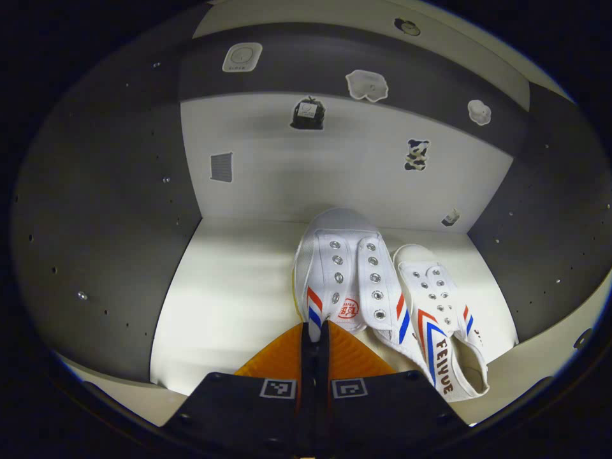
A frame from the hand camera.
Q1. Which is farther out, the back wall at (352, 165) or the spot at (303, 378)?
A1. The back wall at (352, 165) is the farther one.

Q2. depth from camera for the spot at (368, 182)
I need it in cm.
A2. Its depth is about 23.6 centimetres.

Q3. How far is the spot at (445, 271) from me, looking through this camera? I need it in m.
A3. It's 0.195 metres away.

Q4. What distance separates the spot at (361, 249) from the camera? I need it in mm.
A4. It's roughly 189 millimetres from the lens.

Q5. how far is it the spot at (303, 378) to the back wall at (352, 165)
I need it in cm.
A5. Around 22.6 centimetres.

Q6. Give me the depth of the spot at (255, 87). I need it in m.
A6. Depth: 0.149 metres.

